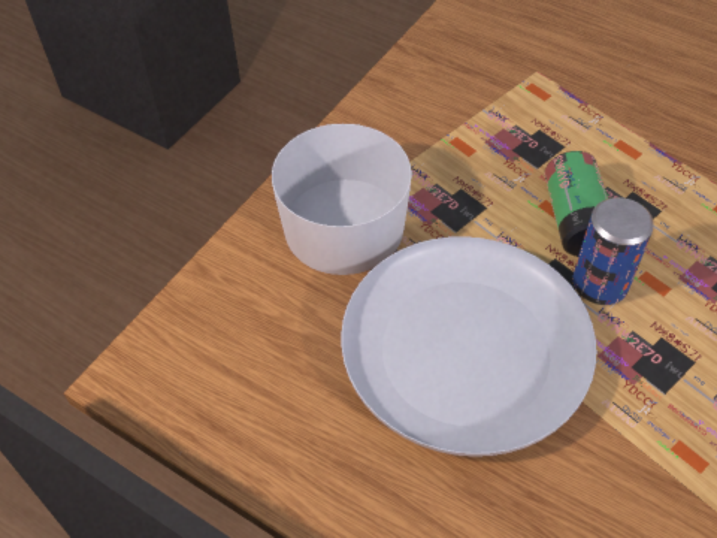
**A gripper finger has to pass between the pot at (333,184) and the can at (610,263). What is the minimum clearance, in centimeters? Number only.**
20

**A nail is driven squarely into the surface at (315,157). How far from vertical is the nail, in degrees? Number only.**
86

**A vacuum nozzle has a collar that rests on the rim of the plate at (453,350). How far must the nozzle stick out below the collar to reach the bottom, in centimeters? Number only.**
3

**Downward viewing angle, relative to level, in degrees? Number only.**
53

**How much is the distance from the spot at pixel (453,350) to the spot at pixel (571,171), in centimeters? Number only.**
27

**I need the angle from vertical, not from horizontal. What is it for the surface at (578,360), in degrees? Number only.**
62

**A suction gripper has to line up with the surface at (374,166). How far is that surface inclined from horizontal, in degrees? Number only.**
86

